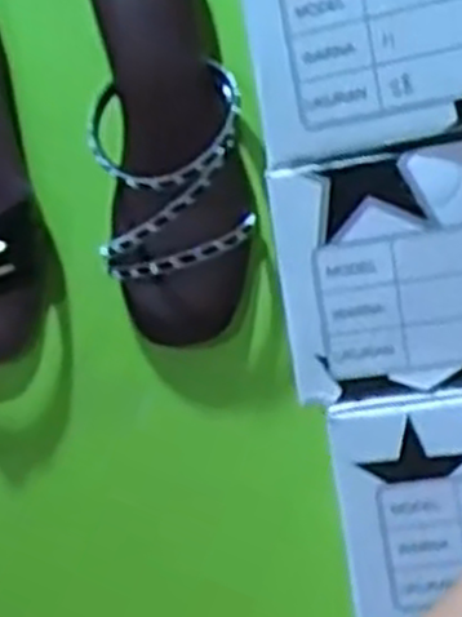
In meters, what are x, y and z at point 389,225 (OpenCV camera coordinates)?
(0.057, -0.030, 0.371)

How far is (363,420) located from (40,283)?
35.6cm

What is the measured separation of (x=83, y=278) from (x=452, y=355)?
14.13 inches

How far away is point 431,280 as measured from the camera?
37.4cm

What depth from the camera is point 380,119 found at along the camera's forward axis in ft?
1.201

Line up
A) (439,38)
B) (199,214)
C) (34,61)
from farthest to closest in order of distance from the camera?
(34,61), (199,214), (439,38)

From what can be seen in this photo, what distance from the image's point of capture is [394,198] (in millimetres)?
370

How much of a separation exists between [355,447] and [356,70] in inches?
5.31

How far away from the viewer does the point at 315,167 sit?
37.3 centimetres

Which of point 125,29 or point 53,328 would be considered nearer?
point 125,29

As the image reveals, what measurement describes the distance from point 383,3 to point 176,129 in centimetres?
29.4

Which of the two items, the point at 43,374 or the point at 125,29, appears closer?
the point at 125,29

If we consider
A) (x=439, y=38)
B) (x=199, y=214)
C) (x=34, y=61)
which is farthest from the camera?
(x=34, y=61)

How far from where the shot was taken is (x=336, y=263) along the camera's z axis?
379mm

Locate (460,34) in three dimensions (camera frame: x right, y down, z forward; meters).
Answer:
(0.078, -0.093, 0.356)

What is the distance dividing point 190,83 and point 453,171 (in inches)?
12.42

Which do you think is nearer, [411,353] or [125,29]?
[411,353]

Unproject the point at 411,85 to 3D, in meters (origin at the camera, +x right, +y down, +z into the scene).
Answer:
(0.063, -0.077, 0.362)

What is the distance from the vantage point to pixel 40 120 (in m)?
0.689

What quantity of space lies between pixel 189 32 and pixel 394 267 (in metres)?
0.324

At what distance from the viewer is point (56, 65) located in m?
0.694

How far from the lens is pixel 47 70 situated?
691mm

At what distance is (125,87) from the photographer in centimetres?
62.6
